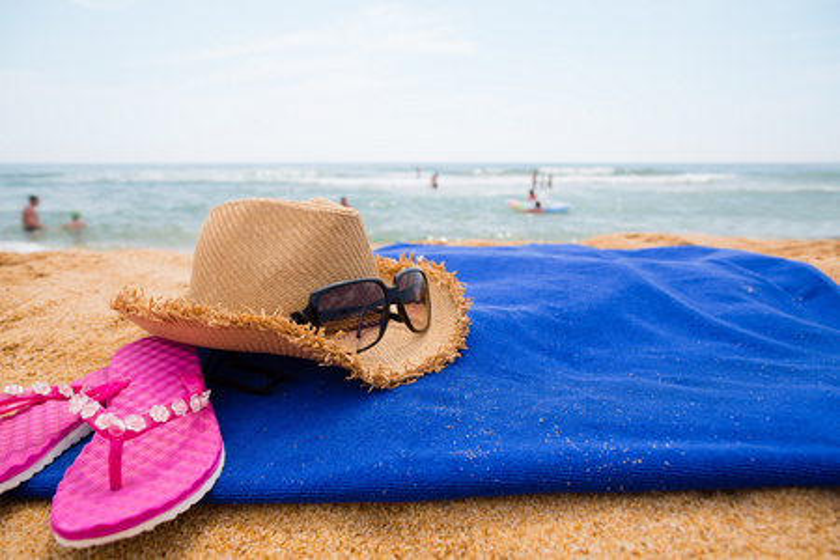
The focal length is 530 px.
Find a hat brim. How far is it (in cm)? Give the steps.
Position in the image: (312, 342)
Opposite edges: (111, 305), (465, 335)
Apparent size = √((465 - 111)² + (335 - 305)²) = 355 px
True size ≈ 33.1 cm
Depth = focal length · true size / apparent size = 530 · 33.1 / 355 = 49.4 cm
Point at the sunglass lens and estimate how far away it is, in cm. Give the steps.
Position in the image: (353, 312)
Opposite edges: (318, 308), (383, 318)
Apparent size = √((383 - 318)² + (318 - 308)²) = 66 px
True size ≈ 6.7 cm
Depth = focal length · true size / apparent size = 530 · 6.7 / 66 = 53.8 cm
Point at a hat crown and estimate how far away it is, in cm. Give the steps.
Position in the image: (277, 252)
Opposite edges: (193, 267), (366, 239)
Apparent size = √((366 - 193)² + (267 - 239)²) = 175 px
True size ≈ 17.0 cm
Depth = focal length · true size / apparent size = 530 · 17.0 / 175 = 51.5 cm
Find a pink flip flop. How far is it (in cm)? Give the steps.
Position in the image: (140, 448)
Opposite edges: (88, 546), (195, 350)
Apparent size = √((195 - 88)² + (546 - 350)²) = 223 px
True size ≈ 16.9 cm
Depth = focal length · true size / apparent size = 530 · 16.9 / 223 = 40.2 cm
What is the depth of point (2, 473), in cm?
40.9
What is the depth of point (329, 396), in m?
0.513
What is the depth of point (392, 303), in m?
0.569
